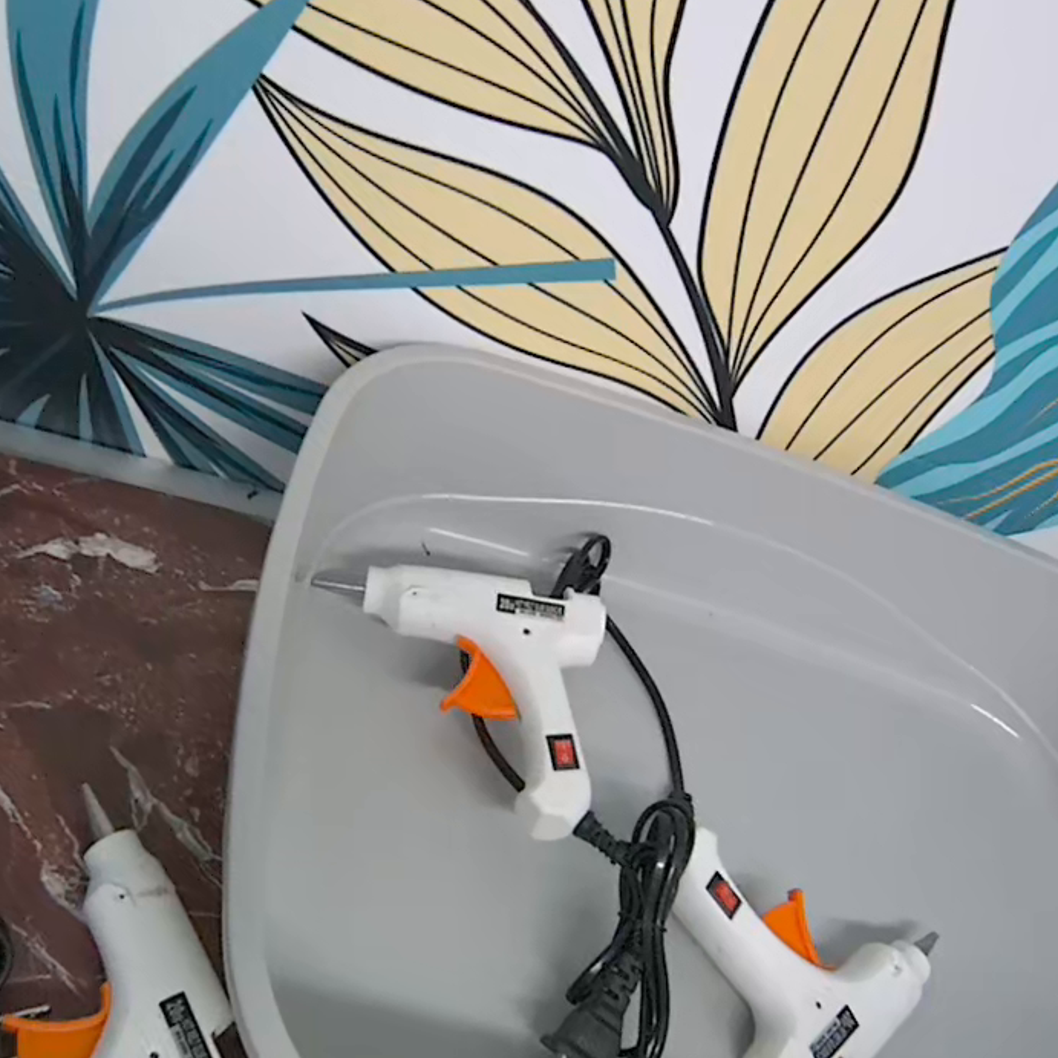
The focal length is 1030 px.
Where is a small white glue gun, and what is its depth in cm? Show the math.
Location: (521, 634)
Endpoints: (441, 705), (569, 594)
Size in the image = sqrt((569 - 441)^2 + (705 - 594)^2) = 169 px
Physical size: about 7.2 cm
Depth = focal length * physical size / size in the image = 1030 * 7.2 / 169 = 43.9 cm
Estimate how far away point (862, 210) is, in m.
0.41
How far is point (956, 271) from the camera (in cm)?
42.8
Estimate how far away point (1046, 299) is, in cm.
43.8
